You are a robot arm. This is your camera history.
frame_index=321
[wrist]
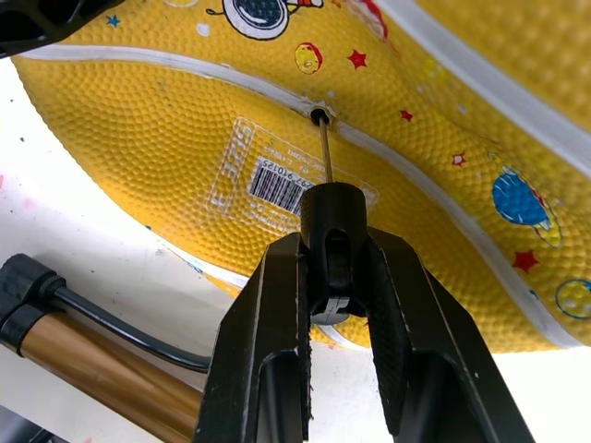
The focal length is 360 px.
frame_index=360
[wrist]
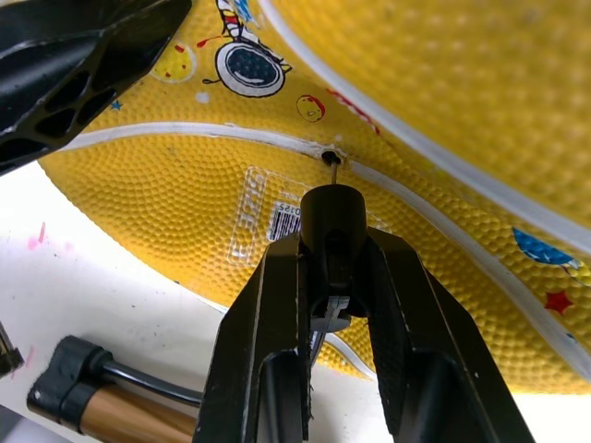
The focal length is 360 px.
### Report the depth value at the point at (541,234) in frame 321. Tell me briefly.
The point at (541,234) in frame 321 sits about 81 millimetres away.

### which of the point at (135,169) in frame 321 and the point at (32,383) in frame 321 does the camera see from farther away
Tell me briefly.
The point at (32,383) in frame 321 is farther.

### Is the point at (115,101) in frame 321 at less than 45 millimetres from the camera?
No.

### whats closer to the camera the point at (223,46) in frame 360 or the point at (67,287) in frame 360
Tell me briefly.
It looks like the point at (223,46) in frame 360 is nearer.

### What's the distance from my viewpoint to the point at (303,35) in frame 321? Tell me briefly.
The camera is 96 millimetres from the point at (303,35) in frame 321.

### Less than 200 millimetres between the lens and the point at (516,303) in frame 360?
Yes.

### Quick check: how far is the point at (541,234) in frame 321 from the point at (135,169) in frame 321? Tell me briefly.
~111 millimetres

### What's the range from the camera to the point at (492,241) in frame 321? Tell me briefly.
I'd estimate 89 millimetres.

